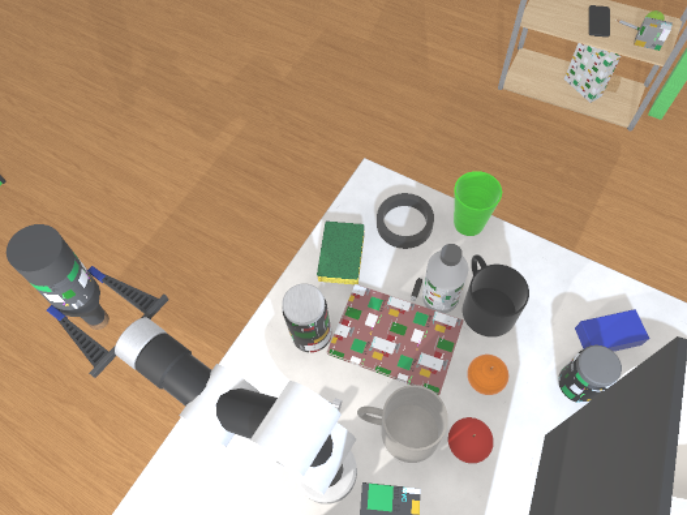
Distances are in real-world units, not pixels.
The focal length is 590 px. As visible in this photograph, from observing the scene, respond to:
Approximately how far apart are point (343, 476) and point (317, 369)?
6.84 inches

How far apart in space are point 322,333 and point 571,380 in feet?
1.19

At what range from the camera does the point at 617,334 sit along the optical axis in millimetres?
892

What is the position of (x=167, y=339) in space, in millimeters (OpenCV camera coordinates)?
(-215, 100, 710)

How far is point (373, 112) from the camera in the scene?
2.38m

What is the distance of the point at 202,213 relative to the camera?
86.30 inches

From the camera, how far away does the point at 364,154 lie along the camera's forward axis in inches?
89.92

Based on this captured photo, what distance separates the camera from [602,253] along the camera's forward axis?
6.688 feet

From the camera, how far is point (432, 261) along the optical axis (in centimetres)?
87.1

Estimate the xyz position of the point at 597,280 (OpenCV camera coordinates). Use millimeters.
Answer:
(419, 39, 970)

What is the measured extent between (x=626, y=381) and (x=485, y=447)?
0.34 meters

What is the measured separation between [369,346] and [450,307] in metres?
0.14

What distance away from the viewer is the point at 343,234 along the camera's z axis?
1.00 m

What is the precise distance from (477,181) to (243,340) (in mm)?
467

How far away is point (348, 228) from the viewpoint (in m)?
1.01

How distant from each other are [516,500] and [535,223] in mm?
1436

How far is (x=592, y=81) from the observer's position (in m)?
2.27

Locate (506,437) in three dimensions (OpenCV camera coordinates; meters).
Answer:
(0.240, 0.265, 0.860)
